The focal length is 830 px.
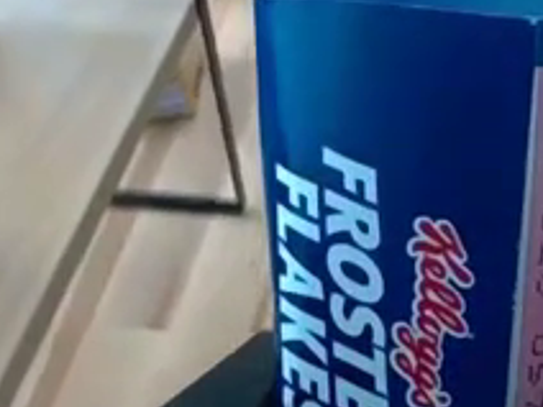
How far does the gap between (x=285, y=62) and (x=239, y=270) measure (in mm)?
381

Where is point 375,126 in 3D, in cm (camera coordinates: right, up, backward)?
(1.0, 0.7, -7.8)

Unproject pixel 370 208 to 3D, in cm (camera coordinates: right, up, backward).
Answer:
(1.0, -0.1, -7.9)

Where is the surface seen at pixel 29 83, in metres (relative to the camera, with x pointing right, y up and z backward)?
(-0.097, 0.048, -0.346)

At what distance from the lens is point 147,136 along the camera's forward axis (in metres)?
0.544

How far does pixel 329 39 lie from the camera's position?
78mm

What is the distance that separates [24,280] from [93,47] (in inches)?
4.90

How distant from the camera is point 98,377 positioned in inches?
16.59

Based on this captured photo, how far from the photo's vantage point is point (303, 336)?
0.083 m

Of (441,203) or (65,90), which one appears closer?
(441,203)

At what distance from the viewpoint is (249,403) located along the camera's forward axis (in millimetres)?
82

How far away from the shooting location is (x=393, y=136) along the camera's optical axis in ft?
0.254

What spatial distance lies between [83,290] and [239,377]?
0.386m

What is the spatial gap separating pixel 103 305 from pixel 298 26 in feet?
1.283

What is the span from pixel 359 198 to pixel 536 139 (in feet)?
0.057

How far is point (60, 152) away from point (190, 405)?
24.7 centimetres

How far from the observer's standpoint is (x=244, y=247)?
0.469m

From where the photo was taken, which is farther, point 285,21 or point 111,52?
point 111,52

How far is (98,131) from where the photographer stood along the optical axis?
0.320 metres

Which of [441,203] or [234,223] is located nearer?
[441,203]

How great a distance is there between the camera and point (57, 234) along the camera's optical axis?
286 mm

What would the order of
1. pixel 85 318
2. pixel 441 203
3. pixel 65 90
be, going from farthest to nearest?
pixel 85 318, pixel 65 90, pixel 441 203

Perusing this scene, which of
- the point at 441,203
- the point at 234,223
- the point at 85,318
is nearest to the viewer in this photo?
the point at 441,203
